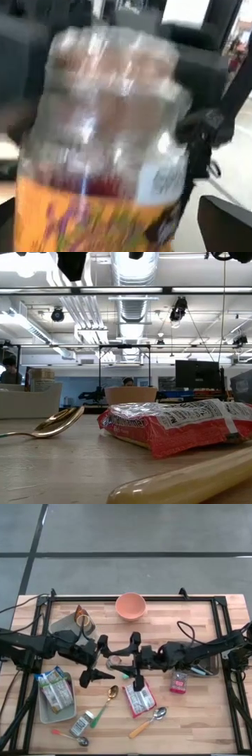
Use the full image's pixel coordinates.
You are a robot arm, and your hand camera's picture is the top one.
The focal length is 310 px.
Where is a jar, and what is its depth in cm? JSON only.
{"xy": [102, 180], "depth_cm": 6.3}
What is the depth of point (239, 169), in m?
3.154
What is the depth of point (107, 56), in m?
0.062
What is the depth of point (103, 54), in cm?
6.2
